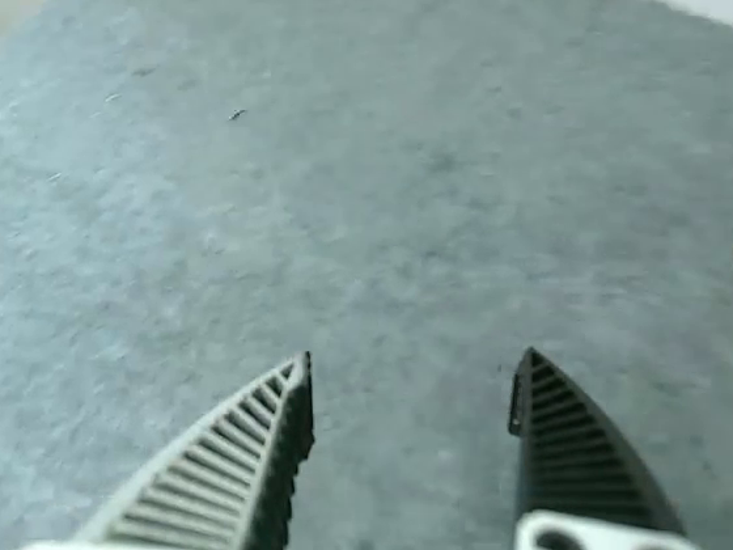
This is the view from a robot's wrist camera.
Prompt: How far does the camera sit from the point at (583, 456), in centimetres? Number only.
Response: 9.4

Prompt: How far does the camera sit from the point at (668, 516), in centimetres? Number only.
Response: 8.4

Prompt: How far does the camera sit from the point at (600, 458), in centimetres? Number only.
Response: 9.3

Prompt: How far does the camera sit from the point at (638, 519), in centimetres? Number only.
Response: 8.4

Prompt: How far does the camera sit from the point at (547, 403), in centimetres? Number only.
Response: 10.9

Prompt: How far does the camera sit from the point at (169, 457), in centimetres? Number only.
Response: 9.1

